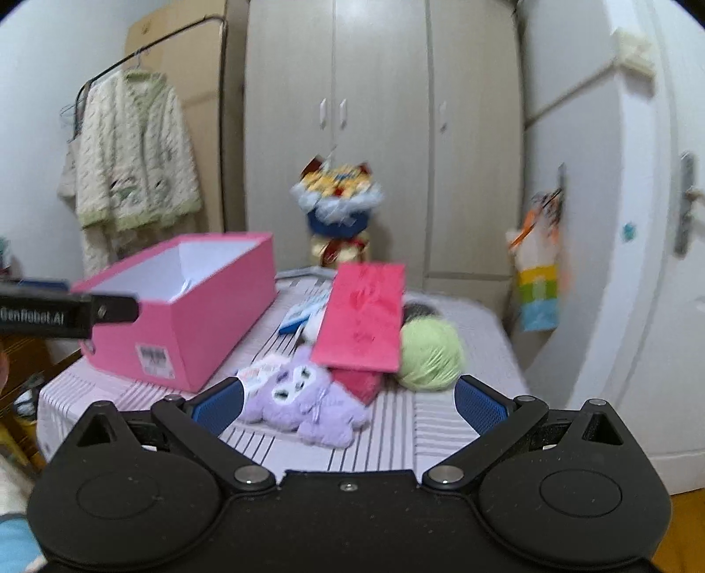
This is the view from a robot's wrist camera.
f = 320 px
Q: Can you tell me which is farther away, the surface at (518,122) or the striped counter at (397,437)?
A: the surface at (518,122)
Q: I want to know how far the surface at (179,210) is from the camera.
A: about 119 centimetres
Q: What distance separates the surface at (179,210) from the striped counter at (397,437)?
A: about 129 centimetres
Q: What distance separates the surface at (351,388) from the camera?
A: about 32 centimetres
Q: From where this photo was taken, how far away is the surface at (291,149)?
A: about 112 centimetres
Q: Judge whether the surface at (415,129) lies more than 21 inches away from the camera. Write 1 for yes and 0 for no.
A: 1
